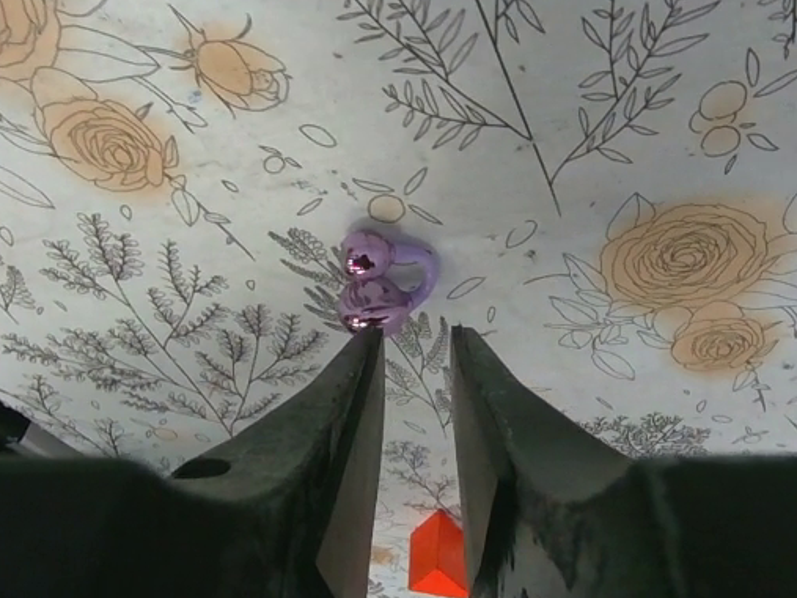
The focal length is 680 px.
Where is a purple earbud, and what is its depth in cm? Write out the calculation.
Pixel: (378, 306)
Endpoints: (351, 280), (432, 287)
Span in the image = √((432 - 351)² + (287 - 280)²) = 81 px
Actual span ≈ 2.3 cm
Distance = focal length × actual span / span in the image = 680 × 2.3 / 81 = 19.3 cm
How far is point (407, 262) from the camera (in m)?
0.177
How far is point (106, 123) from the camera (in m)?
0.149
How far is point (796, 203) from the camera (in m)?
0.157
